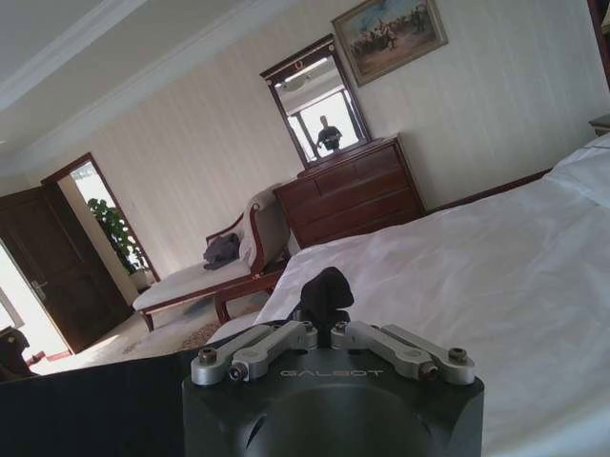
Prompt: Given the surface at 340,126 and the surface at 306,268, return the one closer to the camera.
(A) the surface at 306,268
(B) the surface at 340,126
Response: A

Prompt: I need the actual distance from the surface at 386,66 to the surface at 340,126, not the on-screen one.
(A) 64 cm
(B) 106 cm
Response: A

Prompt: Depth reading at the surface at 386,66?
(A) 117 cm
(B) 321 cm
(C) 194 cm
Response: B

Prompt: For the surface at 71,198 and the surface at 334,124, how much farther from the camera is the first?
(A) 138 cm
(B) 283 cm
(C) 584 cm
Response: A

